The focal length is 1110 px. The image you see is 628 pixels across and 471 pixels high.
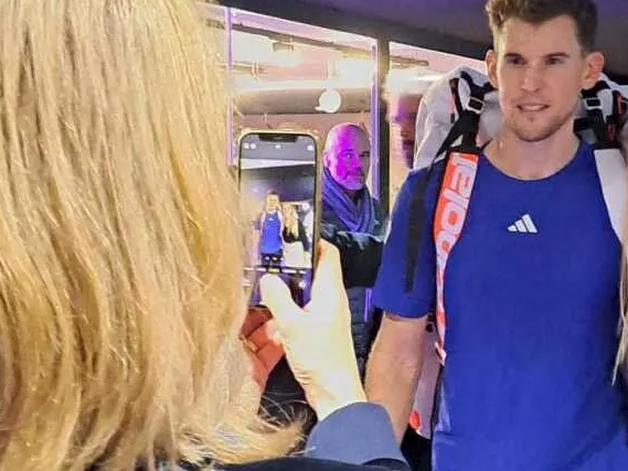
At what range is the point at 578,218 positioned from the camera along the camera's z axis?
187cm

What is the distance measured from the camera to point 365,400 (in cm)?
77

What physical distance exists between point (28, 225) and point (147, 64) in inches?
4.0

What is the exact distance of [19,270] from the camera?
502 mm

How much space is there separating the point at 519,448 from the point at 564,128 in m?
0.55

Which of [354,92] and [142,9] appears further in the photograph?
[354,92]

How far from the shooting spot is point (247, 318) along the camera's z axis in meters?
0.90

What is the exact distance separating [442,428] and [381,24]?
479 centimetres

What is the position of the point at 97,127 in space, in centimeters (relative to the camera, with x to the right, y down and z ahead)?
(-10, -5, 53)

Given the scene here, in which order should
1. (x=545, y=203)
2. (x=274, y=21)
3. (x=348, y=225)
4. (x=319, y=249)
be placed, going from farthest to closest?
(x=274, y=21) > (x=348, y=225) > (x=545, y=203) > (x=319, y=249)

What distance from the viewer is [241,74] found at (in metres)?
0.73

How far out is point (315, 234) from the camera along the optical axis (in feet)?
3.31

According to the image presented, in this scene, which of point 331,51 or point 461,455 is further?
point 331,51

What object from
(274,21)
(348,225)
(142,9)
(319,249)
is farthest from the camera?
(274,21)

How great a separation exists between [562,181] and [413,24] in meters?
4.95

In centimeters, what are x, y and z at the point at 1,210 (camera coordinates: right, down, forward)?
(-14, -1, 50)

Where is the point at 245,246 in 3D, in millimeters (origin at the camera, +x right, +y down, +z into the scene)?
(-39, 6, 627)

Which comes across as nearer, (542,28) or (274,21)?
(542,28)

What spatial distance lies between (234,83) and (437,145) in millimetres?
1504

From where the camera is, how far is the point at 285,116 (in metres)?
5.65

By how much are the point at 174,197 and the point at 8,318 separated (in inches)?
4.1

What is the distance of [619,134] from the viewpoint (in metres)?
1.93

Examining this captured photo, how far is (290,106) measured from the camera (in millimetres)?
5875
